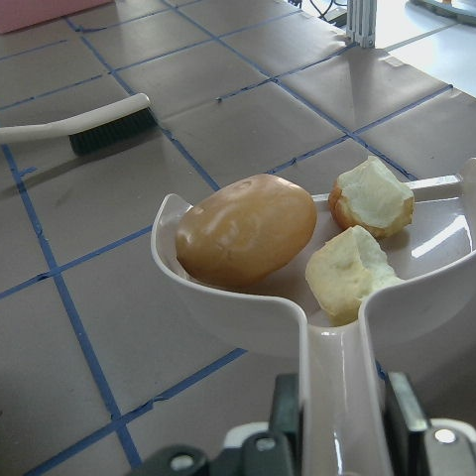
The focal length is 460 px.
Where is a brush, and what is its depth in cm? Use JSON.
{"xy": [94, 129], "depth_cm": 74.9}
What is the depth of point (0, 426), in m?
0.450
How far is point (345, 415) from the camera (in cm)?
15.5
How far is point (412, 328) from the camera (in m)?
0.204
